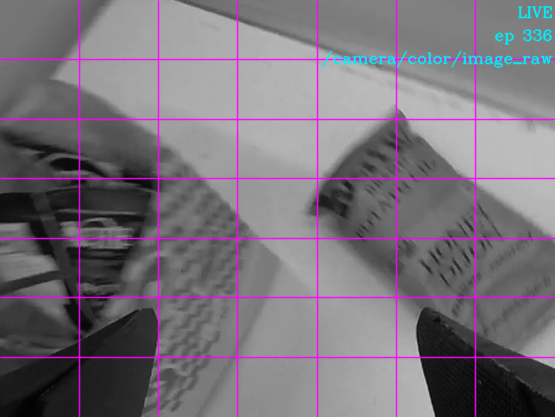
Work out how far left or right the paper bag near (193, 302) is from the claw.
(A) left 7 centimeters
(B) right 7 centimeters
A
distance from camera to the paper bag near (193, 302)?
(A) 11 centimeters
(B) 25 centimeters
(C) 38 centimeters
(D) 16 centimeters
C
